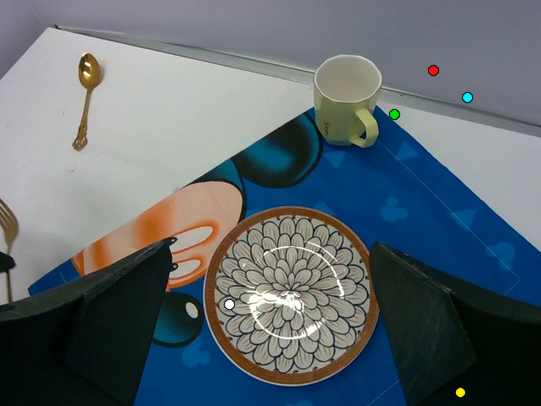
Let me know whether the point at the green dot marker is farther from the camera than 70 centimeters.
No
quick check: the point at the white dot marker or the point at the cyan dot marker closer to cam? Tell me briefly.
The point at the white dot marker is the nearer one.
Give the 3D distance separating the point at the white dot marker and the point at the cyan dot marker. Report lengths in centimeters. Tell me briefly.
It's about 46.9 centimeters.
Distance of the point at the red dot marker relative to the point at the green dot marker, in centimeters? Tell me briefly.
Close to 8.2 centimeters.
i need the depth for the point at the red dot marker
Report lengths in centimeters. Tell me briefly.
Somewhere near 49.3 centimeters.
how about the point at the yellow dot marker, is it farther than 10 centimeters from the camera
No
